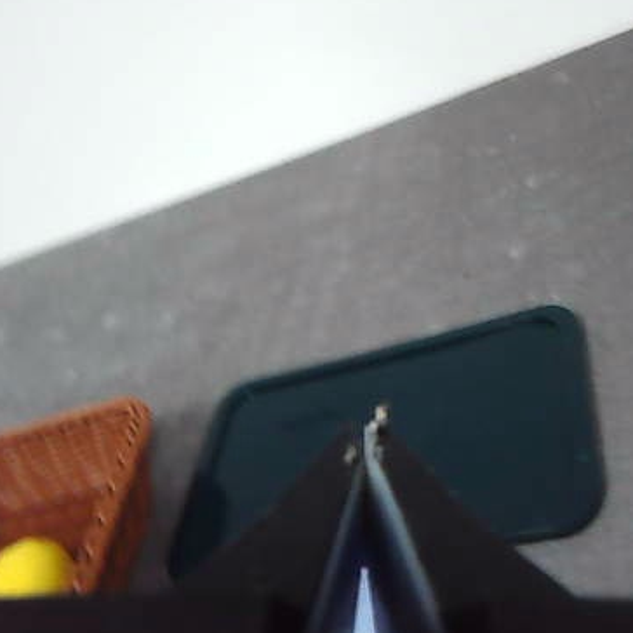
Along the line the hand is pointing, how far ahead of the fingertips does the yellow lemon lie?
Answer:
26.9cm.
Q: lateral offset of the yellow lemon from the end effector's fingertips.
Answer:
19.5cm left.
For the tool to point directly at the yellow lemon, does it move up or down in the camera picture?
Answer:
Down.
